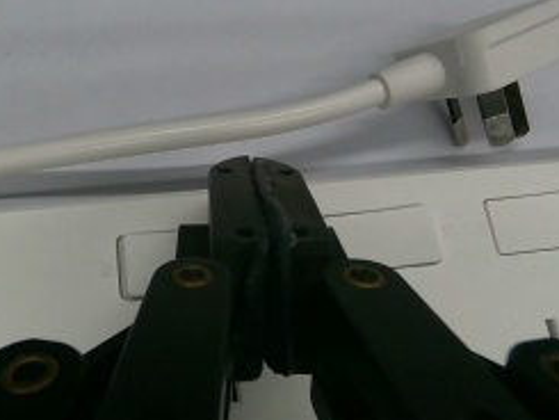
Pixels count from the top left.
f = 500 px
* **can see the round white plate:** No.
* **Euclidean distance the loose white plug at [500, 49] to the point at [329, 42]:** 2.0 inches.
